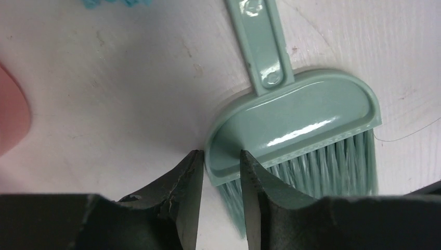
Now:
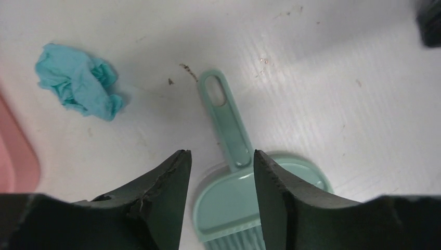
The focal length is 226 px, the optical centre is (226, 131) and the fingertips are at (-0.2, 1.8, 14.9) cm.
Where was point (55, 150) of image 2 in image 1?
[49, 72]
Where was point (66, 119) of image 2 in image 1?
[56, 14]
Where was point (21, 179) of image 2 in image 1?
[7, 122]
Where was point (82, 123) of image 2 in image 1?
[85, 21]
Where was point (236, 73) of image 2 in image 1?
out of view
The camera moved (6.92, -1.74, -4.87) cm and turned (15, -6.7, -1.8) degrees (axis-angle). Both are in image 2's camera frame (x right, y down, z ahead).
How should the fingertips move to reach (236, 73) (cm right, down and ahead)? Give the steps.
Same point in image 1: out of view, so can't triangulate
Estimated depth ≈ 16.6 cm
Right of the camera = (x - centre x) * depth / focal length = (236 - 226) * 16.6 / 226 = 0.7 cm
Down from the camera = (y - centre y) * depth / focal length = (73 - 131) * 16.6 / 226 = -4.3 cm
Offset = (right, down, depth) - fingertips = (0.7, -4.3, 16.6) - (-0.2, 1.8, 14.9) = (0.9, -6.1, 1.7) cm
Between the fingers? no
